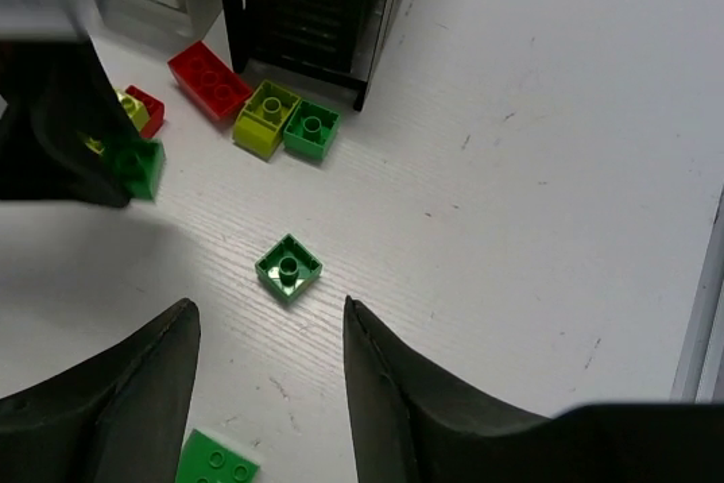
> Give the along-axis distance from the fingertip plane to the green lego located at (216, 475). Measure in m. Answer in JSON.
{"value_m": 0.011}
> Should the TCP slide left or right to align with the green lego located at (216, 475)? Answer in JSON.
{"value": "left"}
